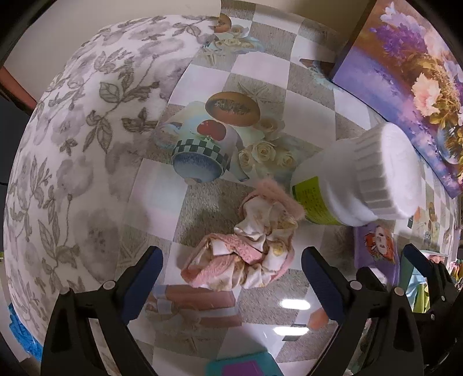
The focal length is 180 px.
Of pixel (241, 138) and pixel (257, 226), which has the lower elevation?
Pixel (241, 138).
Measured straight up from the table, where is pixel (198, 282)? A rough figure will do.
23 mm.
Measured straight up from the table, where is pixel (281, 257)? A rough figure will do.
28 mm.
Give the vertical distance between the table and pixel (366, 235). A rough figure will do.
21 mm.
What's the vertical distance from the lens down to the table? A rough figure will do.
146 mm.
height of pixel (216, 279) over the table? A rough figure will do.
24 mm.
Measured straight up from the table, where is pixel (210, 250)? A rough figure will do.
21 mm.
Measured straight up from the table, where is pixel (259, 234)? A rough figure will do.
29 mm.
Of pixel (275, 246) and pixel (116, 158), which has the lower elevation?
Pixel (116, 158).
